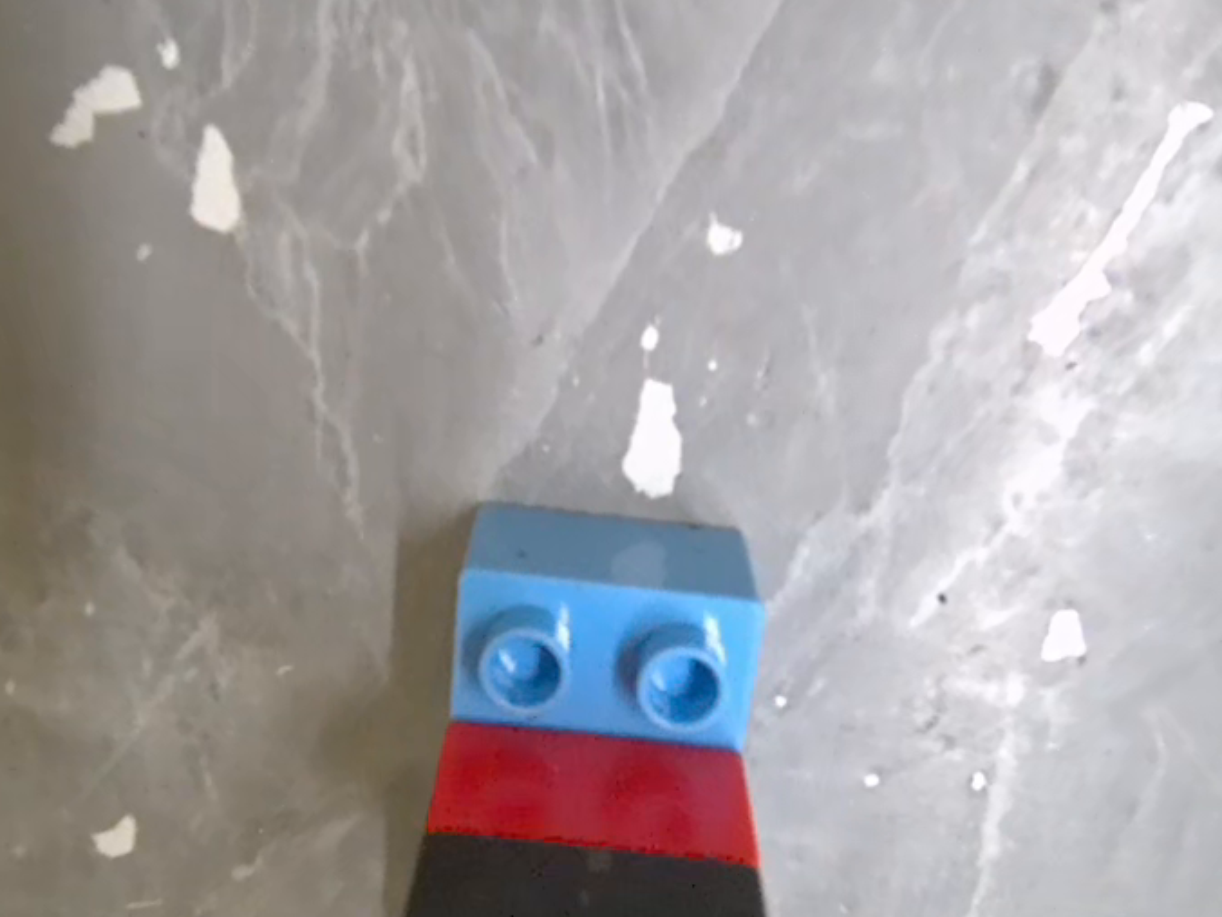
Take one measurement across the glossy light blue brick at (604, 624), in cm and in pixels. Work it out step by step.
True size ≈ 3.1 cm
Edges: (458, 609), (760, 642)
Size in pixels = √((760 − 458)² + (642 − 609)²) = 304 px
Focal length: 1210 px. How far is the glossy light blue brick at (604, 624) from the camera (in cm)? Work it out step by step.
Distance from the camera = focal length × true size ÷ size in pixels = 1210 × 3.1 ÷ 304 = 12.3 cm
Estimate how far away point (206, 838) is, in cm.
15.8
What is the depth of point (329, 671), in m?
0.148
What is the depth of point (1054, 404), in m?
0.133
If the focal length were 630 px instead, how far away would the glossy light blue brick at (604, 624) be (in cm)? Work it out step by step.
Distance from the camera = focal length × true size ÷ size in pixels = 630 × 3.1 ÷ 304 = 6.4 cm
